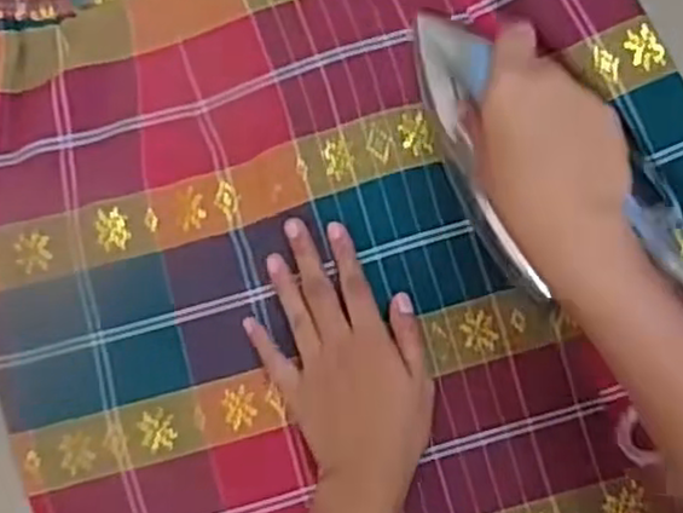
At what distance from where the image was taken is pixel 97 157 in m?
0.571

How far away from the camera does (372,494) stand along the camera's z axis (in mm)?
466

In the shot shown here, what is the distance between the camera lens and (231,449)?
536mm

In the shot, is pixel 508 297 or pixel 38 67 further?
pixel 38 67

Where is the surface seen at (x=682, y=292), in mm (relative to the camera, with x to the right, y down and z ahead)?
(158, 16, 366)

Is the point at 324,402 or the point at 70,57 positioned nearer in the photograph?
the point at 324,402

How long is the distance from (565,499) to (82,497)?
0.977 ft

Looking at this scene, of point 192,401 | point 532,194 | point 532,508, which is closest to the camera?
point 532,194

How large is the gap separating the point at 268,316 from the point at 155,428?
0.099 meters

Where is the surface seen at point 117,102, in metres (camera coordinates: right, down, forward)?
(-0.142, -0.101, 0.568)

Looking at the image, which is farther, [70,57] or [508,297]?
[70,57]

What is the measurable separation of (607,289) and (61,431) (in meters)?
0.354

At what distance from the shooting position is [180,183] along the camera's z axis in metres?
0.556

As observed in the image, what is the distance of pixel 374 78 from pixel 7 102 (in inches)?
9.32

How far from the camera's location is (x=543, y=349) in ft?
1.645

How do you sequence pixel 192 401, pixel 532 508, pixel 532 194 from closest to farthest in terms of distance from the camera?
pixel 532 194 → pixel 532 508 → pixel 192 401

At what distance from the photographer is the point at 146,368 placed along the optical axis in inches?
21.51

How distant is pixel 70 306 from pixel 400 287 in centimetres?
21.3

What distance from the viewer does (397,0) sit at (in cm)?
53.6

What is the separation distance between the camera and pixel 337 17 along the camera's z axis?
0.544 metres

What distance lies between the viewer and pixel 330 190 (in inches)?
21.11

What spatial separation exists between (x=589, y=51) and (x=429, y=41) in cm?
10.3

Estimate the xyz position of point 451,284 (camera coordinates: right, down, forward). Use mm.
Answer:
(71, 18, 520)
